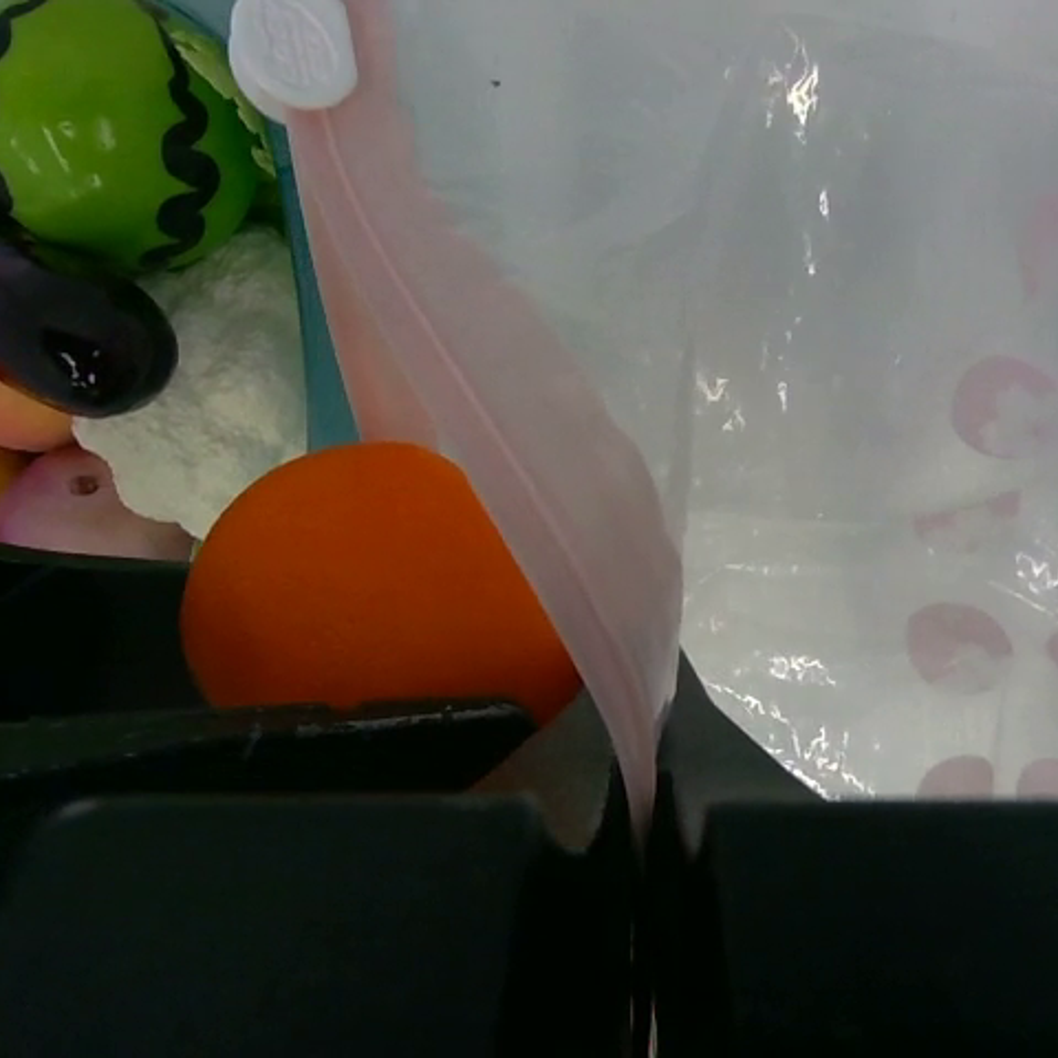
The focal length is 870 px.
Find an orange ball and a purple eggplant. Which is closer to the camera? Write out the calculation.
Orange ball: pixel (358, 578), depth ≈ 13.7 cm
Purple eggplant: pixel (73, 336), depth ≈ 23.6 cm
Comparison: 13.7 < 23.6
Closer: orange ball
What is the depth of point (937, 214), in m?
0.289
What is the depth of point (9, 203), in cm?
25.3
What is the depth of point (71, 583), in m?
0.156
